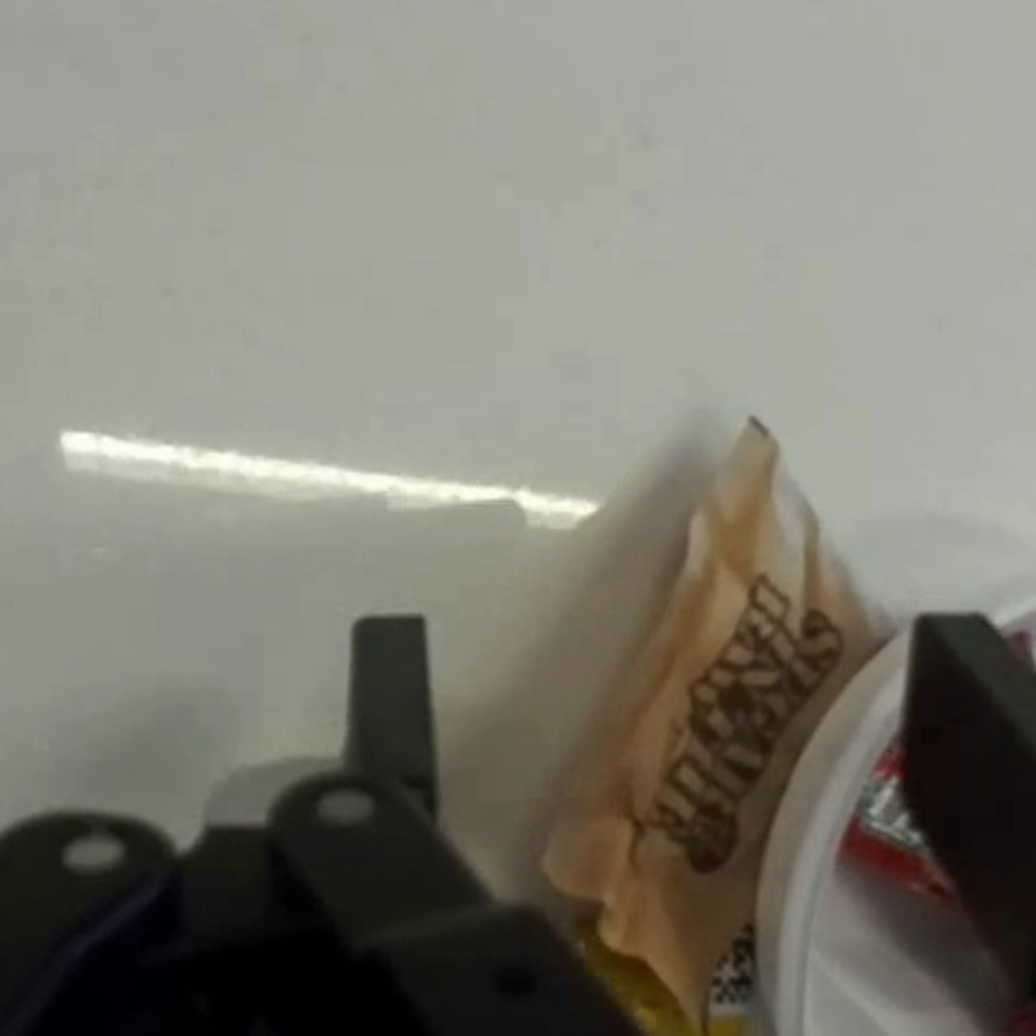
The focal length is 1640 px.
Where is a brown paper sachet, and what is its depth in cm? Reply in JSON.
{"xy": [762, 641], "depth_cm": 19.2}
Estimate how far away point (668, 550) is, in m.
0.197
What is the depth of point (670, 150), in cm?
19.1
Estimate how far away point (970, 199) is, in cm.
21.2
